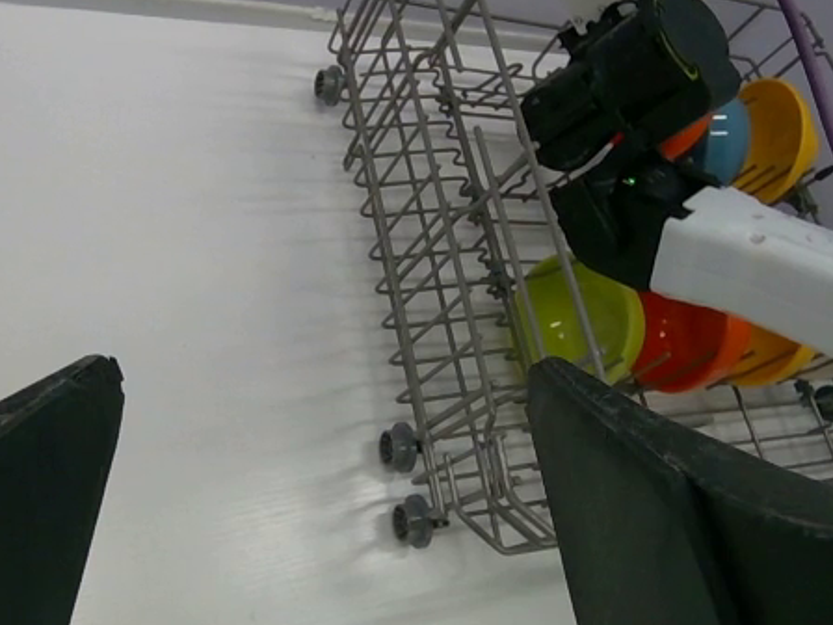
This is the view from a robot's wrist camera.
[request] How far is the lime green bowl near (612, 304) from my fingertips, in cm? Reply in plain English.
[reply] The Euclidean distance from the gripper fingertips to the lime green bowl near (612, 304) is 42.2 centimetres.
